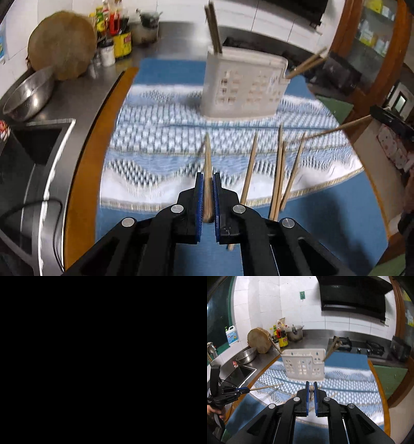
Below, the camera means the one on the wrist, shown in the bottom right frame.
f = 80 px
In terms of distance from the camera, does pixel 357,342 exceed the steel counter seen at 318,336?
Nope
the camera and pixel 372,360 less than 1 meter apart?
Yep
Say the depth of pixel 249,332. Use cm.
66.2
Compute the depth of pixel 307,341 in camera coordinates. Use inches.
38.0
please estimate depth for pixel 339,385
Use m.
0.344
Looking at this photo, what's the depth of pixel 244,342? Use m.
0.748
